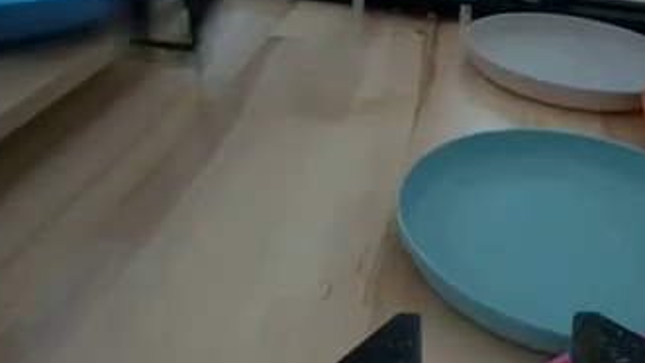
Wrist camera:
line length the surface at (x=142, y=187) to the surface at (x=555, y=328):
22.3 cm
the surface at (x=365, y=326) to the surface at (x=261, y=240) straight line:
7.7 cm
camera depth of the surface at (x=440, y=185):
34.8 cm
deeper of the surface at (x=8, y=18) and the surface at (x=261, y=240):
the surface at (x=8, y=18)
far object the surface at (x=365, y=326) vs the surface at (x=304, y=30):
the surface at (x=304, y=30)
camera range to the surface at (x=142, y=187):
35.6 cm
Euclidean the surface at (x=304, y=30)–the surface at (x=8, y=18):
25.7 cm
